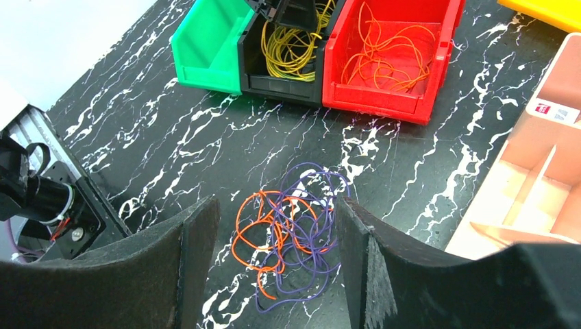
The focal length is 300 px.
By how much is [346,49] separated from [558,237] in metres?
0.269

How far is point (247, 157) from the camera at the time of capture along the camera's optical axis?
15.59 inches

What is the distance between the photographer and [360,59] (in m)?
0.390

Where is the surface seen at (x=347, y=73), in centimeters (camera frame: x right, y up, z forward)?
(7.2, 12.0, 37.8)

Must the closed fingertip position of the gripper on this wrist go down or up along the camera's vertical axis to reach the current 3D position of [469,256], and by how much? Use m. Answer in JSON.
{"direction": "down", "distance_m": 0.057}

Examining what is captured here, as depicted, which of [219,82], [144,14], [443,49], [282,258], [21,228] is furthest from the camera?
[144,14]

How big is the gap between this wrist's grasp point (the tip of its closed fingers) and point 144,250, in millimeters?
78

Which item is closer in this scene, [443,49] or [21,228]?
[443,49]

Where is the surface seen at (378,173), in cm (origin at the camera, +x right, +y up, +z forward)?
(9.7, -0.7, 32.9)

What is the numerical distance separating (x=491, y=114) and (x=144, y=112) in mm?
506

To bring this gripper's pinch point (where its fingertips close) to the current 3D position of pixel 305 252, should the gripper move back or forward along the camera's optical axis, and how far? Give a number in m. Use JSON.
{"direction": "forward", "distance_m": 0.166}

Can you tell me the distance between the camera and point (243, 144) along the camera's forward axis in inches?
16.06

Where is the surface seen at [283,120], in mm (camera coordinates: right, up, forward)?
(-10, 63, 403)

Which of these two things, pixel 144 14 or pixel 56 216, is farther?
pixel 144 14

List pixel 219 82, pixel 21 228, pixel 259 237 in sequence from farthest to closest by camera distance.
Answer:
pixel 21 228, pixel 219 82, pixel 259 237

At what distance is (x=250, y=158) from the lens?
39.4 centimetres

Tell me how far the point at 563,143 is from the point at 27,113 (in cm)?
88.4

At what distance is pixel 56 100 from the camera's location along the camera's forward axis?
0.620 meters

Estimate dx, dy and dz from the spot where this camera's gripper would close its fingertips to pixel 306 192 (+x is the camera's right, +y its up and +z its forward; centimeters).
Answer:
(2.6, -1.1, 19.5)

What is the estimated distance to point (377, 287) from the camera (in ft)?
0.267

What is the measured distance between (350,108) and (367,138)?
42mm

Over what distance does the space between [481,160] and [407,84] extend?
0.123 meters

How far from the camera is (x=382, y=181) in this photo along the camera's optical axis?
32.4 cm

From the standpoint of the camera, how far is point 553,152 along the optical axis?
225 millimetres

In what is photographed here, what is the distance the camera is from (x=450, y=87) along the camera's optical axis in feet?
1.131

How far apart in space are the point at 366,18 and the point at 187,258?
38.9cm

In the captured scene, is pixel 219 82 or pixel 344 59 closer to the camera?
pixel 344 59
